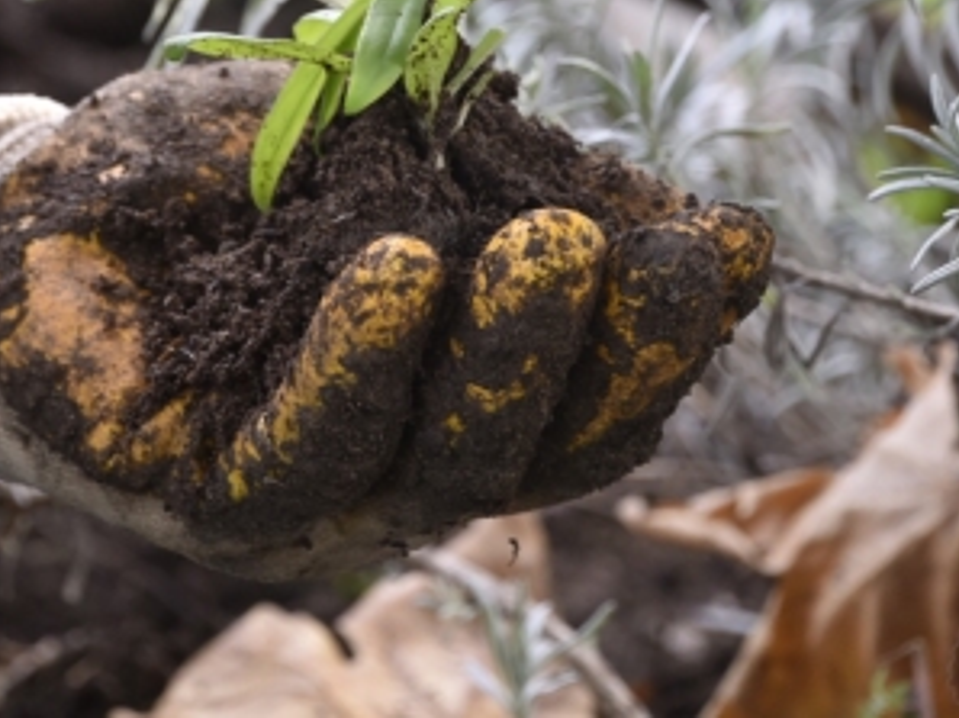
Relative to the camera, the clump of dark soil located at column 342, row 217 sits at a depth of 54.9cm.
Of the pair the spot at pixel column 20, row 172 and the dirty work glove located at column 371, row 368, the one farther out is the spot at pixel column 20, row 172.
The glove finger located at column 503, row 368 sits 51.8cm from the camera.
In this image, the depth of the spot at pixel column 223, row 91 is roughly 60.5cm.
